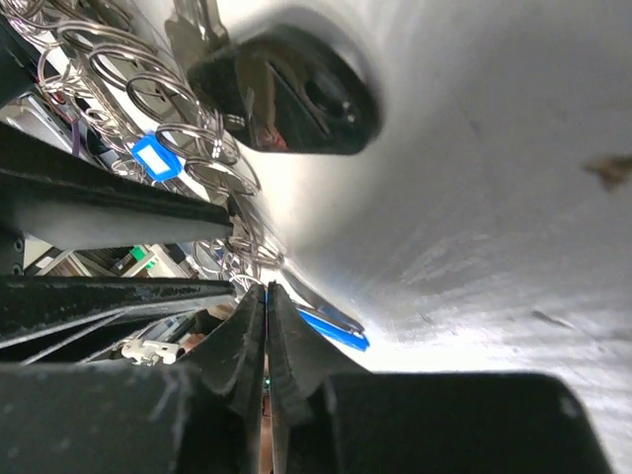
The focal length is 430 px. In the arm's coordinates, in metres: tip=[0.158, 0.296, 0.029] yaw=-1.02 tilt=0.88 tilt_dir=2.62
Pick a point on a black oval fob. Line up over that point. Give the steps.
Black oval fob: pixel (276, 81)
Where the gripper would land: (295, 264)
Error right in the image ≈ -0.008 m
Error up in the image ≈ 0.093 m
Image right, in the arm's axes = (cos(yaw), sin(yaw)) = (cos(-1.02), sin(-1.02)) = (0.523, -0.852)
Image up, in the arm's axes = (-sin(yaw), cos(yaw)) = (0.852, 0.523)
Move = error right * image right + error up * image up = -0.008 * (0.523, -0.852) + 0.093 * (0.852, 0.523) = (0.075, 0.055) m
Goal = tip + move = (0.158, 0.296) + (0.075, 0.055) = (0.233, 0.351) m
Length of the move = sqrt(0.075^2 + 0.055^2) = 0.093 m
Already lined up (within 0.02 m)? 0.093 >= 0.02, so no
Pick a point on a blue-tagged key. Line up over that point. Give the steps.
Blue-tagged key: pixel (159, 160)
Where the gripper would land: (295, 264)
Error right in the image ≈ -0.068 m
Error up in the image ≈ -0.004 m
Image right, in the arm's axes = (cos(yaw), sin(yaw)) = (cos(-1.02), sin(-1.02)) = (0.523, -0.852)
Image up, in the arm's axes = (-sin(yaw), cos(yaw)) = (0.852, 0.523)
Move = error right * image right + error up * image up = -0.068 * (0.523, -0.852) + (-0.004) * (0.852, 0.523) = (-0.039, 0.056) m
Goal = tip + move = (0.158, 0.296) + (-0.039, 0.056) = (0.119, 0.352) m
Length of the move = sqrt((-0.039)^2 + 0.056^2) = 0.068 m
Already lined up (within 0.02 m)? 0.068 >= 0.02, so no
